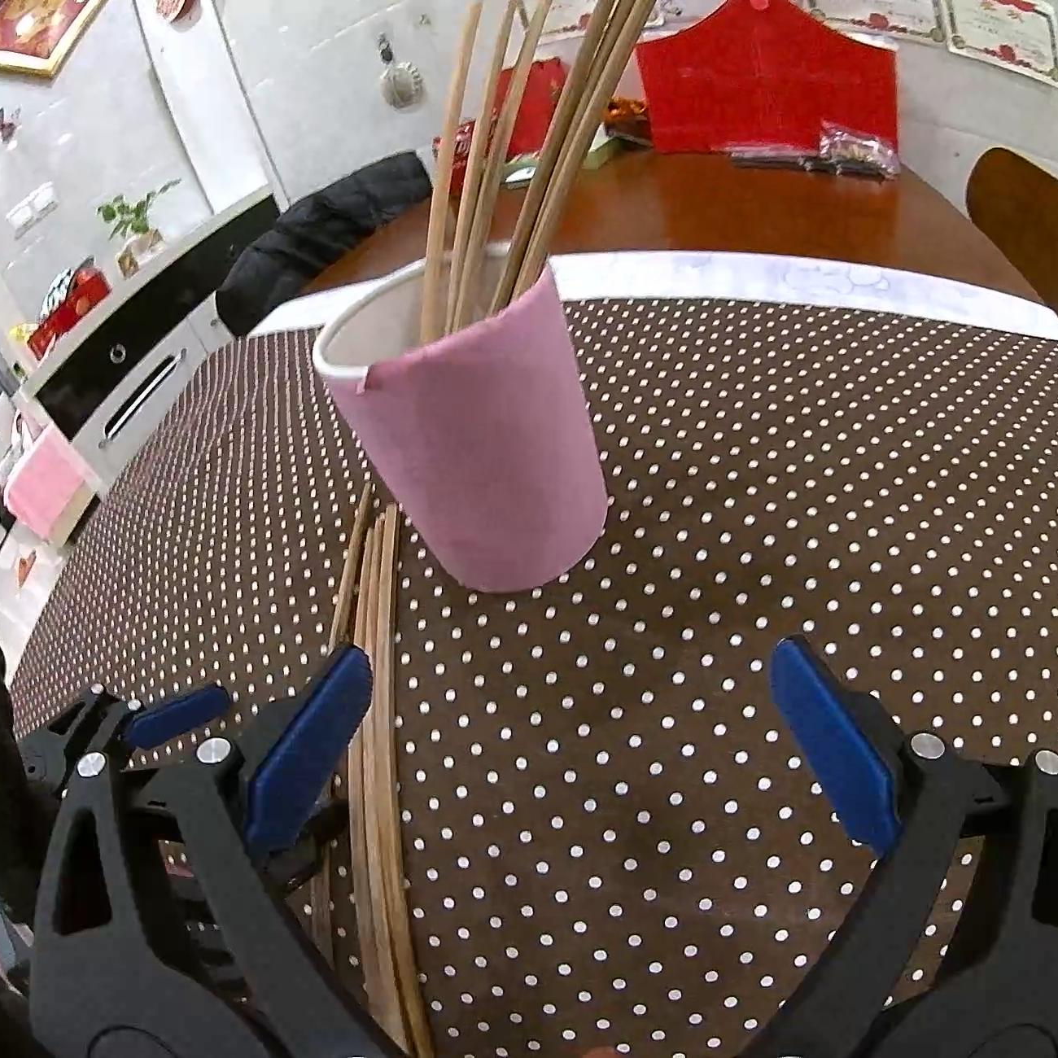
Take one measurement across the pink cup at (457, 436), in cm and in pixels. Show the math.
Real size ~ 7.3 cm
Endpoints: (384, 482), (576, 362)
Apparent size = sqrt((576 - 384)**2 + (482 - 362)**2) = 226 px
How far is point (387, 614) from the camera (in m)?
0.199
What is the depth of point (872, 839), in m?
0.056
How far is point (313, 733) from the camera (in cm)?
7.7
